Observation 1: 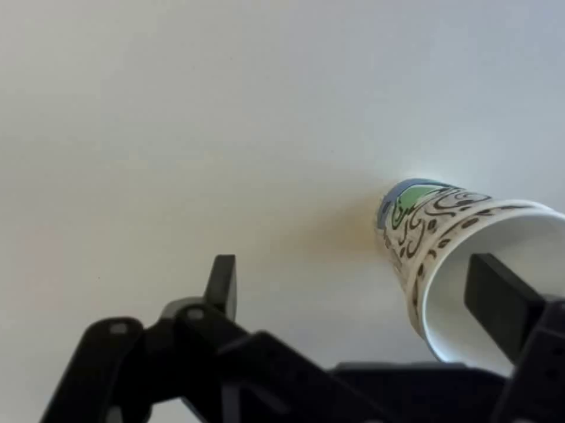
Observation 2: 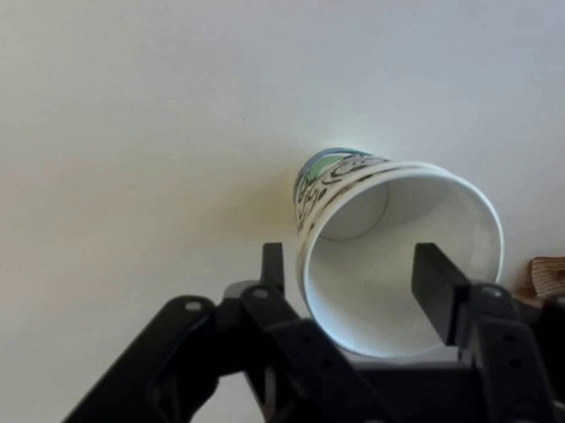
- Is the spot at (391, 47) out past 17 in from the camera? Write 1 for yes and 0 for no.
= 0
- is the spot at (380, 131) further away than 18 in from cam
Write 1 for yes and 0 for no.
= 0
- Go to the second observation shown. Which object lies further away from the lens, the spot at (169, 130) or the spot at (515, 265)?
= spot at (515, 265)
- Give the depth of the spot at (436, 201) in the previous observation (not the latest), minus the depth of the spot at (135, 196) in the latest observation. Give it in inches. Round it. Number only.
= -2
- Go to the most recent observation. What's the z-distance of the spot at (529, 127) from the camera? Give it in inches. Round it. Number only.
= 12
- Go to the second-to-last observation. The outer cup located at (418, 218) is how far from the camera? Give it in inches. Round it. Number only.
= 10
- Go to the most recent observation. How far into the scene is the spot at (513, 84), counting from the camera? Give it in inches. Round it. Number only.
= 12
